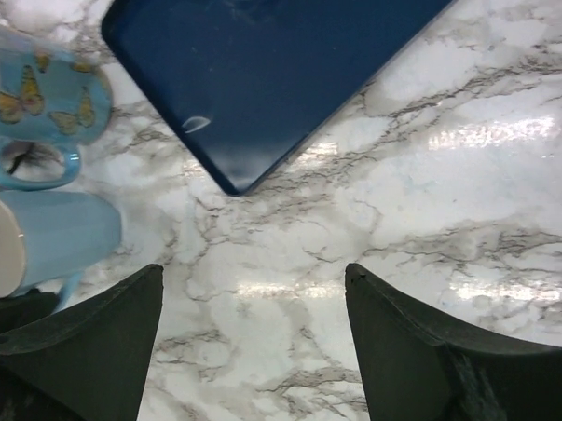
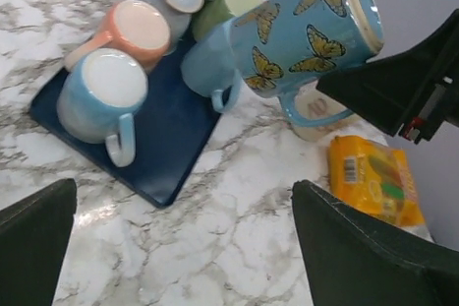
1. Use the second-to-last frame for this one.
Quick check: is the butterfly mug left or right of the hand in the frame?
left
